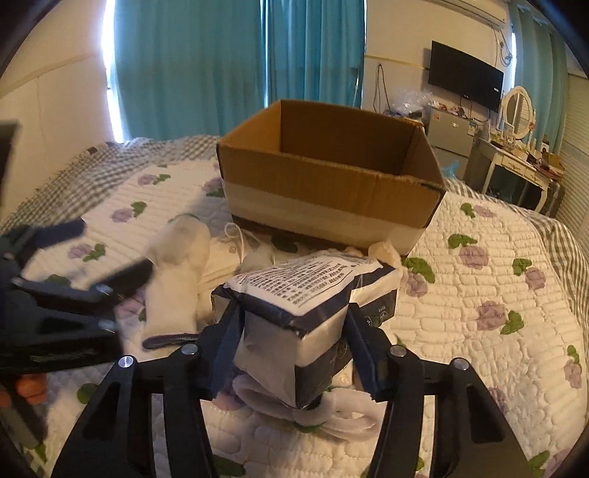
> What's the camera depth reading for the open cardboard box located at 324,184? No need to be exact. Not visible? Then just say "skip".
19 centimetres.
